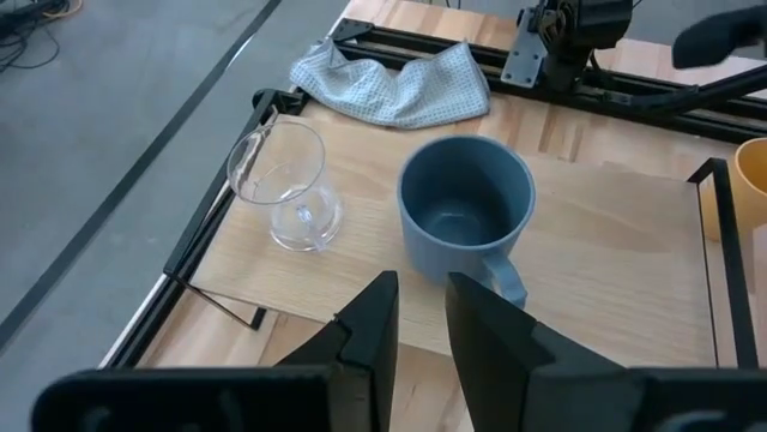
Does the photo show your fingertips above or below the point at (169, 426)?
Above.
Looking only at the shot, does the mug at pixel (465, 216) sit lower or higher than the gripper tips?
Higher.
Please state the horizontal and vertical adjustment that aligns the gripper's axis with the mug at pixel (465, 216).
5.5 cm right, 5.3 cm down.
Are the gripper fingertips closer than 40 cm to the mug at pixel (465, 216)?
Yes.
